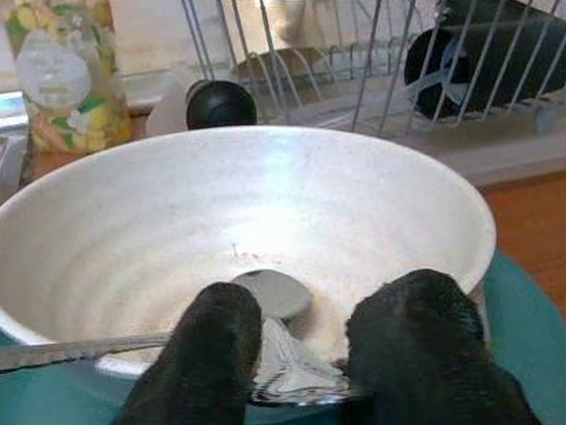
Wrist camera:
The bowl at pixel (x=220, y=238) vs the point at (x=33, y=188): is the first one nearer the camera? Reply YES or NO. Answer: NO
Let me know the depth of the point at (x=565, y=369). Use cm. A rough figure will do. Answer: 18
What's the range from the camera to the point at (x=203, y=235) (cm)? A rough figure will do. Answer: 24
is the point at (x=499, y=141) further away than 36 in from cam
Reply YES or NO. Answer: NO
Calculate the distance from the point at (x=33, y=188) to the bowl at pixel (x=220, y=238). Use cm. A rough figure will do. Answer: 8
